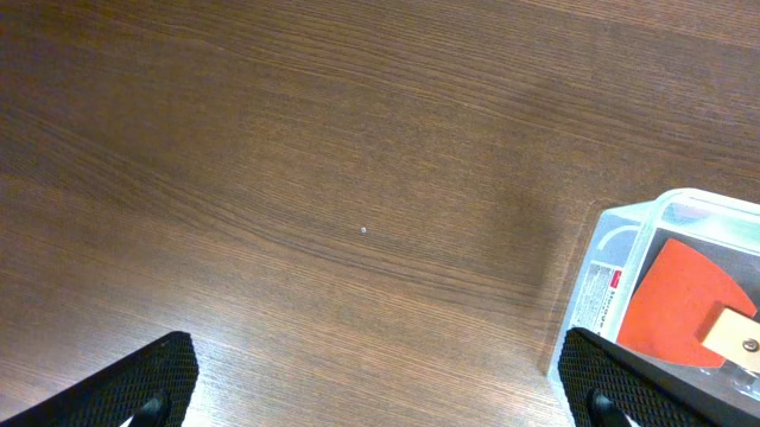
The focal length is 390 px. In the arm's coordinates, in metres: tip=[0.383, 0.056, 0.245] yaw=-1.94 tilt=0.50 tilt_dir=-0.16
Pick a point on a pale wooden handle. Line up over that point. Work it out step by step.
Pale wooden handle: at (732, 338)
Spot straight below the gripper: (411, 260)
Error right in the image ≈ 0.243 m
Error up in the image ≈ -0.053 m
Image right, in the arm's axes = (cos(yaw), sin(yaw)) = (cos(-1.94), sin(-1.94)) = (-0.361, -0.933)
Image up, in the arm's axes = (-sin(yaw), cos(yaw)) = (0.933, -0.361)
Move = error right * image right + error up * image up = 0.243 * (-0.361, -0.933) + (-0.053) * (0.933, -0.361) = (-0.137, -0.208) m
Target = tip + move = (0.383, 0.056) + (-0.137, -0.208) = (0.246, -0.152) m
Distance to move = sqrt((-0.137)^2 + (-0.208)^2) = 0.249 m
Lined up already (within 0.02 m)? 0.249 >= 0.02, so no
